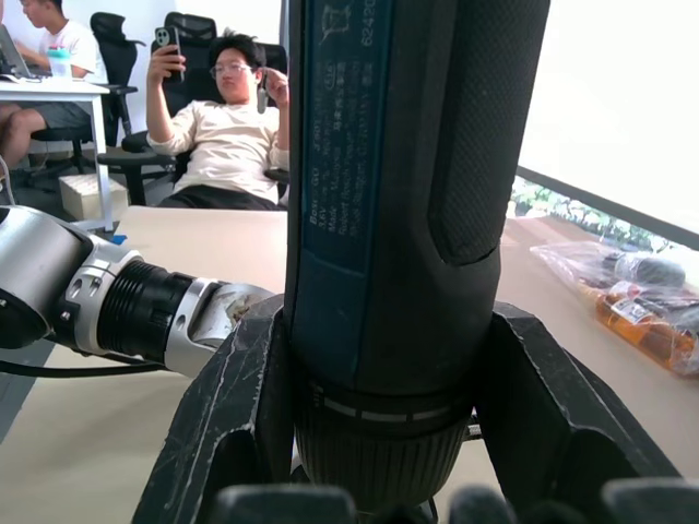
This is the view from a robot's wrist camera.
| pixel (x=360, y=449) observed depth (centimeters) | 7.7 |
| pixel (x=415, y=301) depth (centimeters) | 6.4 |
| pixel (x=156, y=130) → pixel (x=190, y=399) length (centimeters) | 158.7 |
